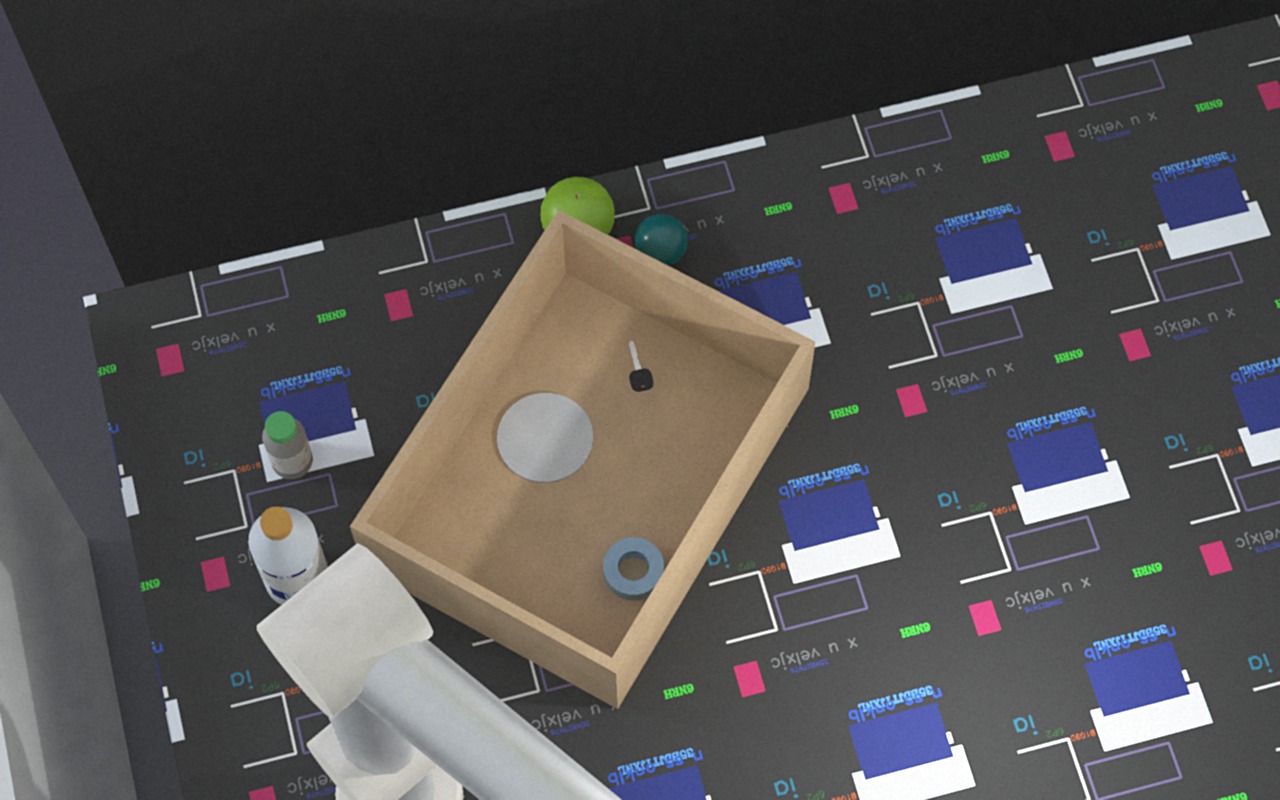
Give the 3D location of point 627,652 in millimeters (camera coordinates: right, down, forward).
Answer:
(-12, 241, 2396)

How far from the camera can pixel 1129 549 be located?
2.564 meters

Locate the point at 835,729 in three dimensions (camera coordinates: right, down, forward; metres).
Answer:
(0.194, 0.327, 2.490)

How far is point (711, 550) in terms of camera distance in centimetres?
256.1

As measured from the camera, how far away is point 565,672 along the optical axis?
97.86 inches

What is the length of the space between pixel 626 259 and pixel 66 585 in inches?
34.66

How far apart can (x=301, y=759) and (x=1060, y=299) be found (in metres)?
0.930

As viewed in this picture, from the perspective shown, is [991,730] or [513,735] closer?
[513,735]

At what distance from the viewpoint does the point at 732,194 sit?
2.726m

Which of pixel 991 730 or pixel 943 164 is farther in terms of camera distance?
pixel 943 164

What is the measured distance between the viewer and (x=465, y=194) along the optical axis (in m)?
3.335

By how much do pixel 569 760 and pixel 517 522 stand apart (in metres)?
0.623

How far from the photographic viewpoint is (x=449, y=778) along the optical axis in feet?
7.990

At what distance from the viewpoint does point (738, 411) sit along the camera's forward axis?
262.2 cm

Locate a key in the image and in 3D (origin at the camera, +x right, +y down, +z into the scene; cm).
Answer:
[639, 374], at (-0.1, -2.7, 263.5)

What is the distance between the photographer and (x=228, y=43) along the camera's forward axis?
2.863 metres

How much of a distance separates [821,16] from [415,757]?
4.220ft
